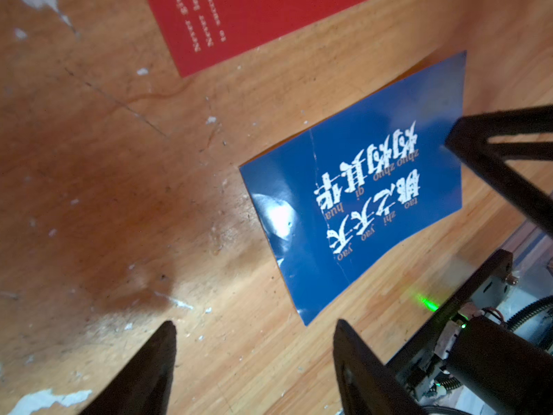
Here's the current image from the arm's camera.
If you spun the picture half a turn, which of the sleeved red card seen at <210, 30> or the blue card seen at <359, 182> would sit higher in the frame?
the blue card
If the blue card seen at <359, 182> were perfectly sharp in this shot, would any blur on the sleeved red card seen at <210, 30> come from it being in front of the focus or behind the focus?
in front of the focus
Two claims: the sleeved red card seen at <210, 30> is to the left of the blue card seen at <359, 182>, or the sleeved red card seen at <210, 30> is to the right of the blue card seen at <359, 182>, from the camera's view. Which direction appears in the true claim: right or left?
left
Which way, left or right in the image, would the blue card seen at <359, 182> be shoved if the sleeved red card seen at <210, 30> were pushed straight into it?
right
